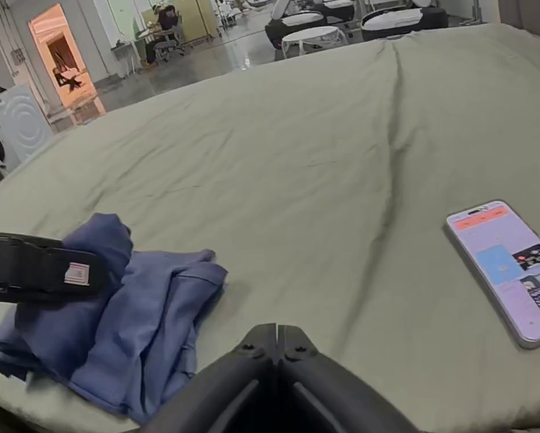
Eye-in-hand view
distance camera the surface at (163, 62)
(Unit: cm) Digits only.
648.2
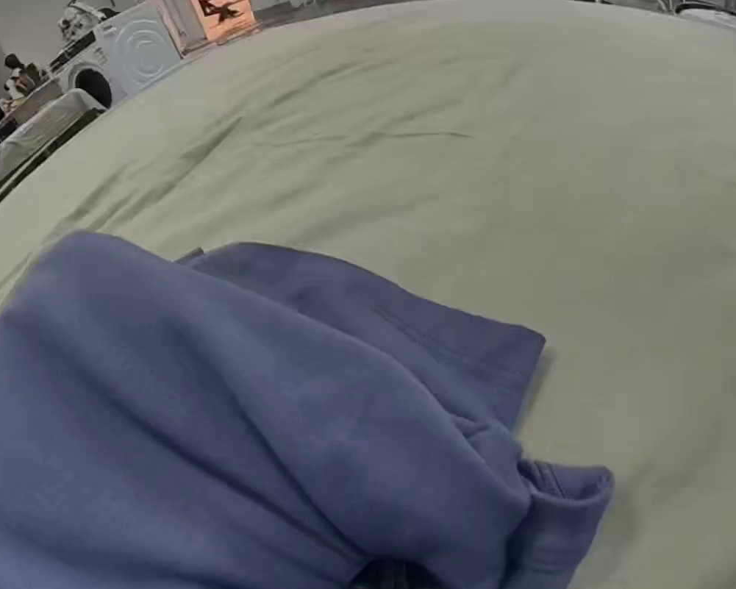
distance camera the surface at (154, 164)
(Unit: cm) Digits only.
36.0
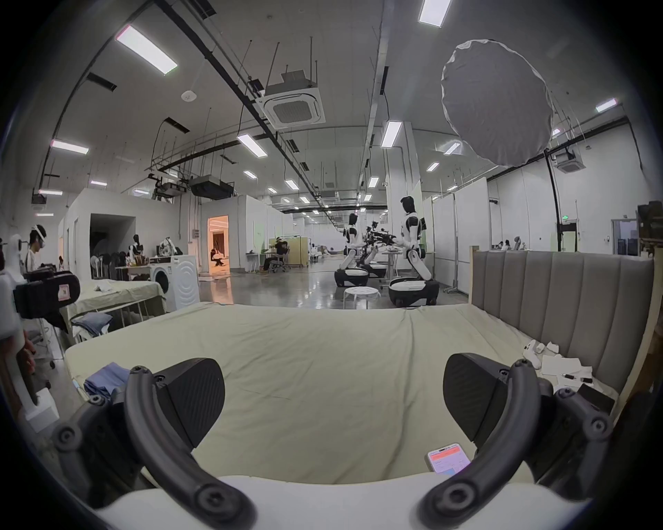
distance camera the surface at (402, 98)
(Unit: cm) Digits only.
415.2
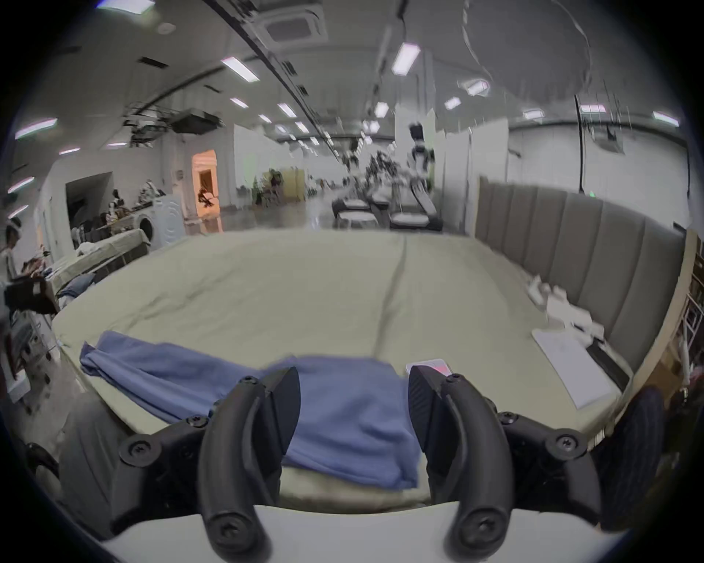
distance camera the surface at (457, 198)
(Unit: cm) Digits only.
327.2
